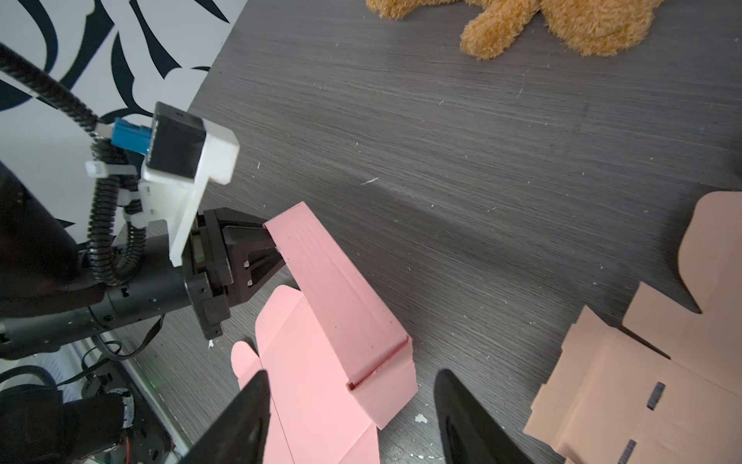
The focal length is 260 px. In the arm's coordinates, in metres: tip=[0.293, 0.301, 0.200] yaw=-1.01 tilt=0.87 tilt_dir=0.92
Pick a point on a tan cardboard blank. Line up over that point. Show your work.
Tan cardboard blank: at (593, 413)
Going straight down, the gripper lands at: (386, 366)
Offset right in the image: about 0.124 m
Offset up in the image: about -0.041 m
Image right, in the arm's axes = (cos(yaw), sin(yaw)) = (cos(-1.01), sin(-1.01)) = (0.532, -0.847)
Image up, in the arm's axes = (-sin(yaw), cos(yaw)) = (0.847, 0.532)
Move = offset right * image right + offset up * image up = 0.124 * (0.532, -0.847) + (-0.041) * (0.847, 0.532) = (0.031, -0.127) m
Goal = tip + move = (0.293, 0.301) + (0.031, -0.127) = (0.324, 0.174) m
Length of the move = sqrt(0.031^2 + (-0.127)^2) = 0.131 m
Lined up to begin with (within 0.02 m)? 0.131 >= 0.02, so no
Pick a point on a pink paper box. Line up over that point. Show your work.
Pink paper box: at (333, 340)
Going straight down, the gripper lands at: (386, 366)
Offset right in the image: about -0.027 m
Offset up in the image: about 0.012 m
Image right, in the arm's axes = (cos(yaw), sin(yaw)) = (cos(-1.01), sin(-1.01)) = (0.532, -0.847)
Image up, in the arm's axes = (-sin(yaw), cos(yaw)) = (0.847, 0.532)
Move = offset right * image right + offset up * image up = -0.027 * (0.532, -0.847) + 0.012 * (0.847, 0.532) = (-0.004, 0.029) m
Goal = tip + move = (0.293, 0.301) + (-0.004, 0.029) = (0.289, 0.330) m
Length of the move = sqrt((-0.004)^2 + 0.029^2) = 0.029 m
Lined up to begin with (within 0.02 m)? 0.029 >= 0.02, so no
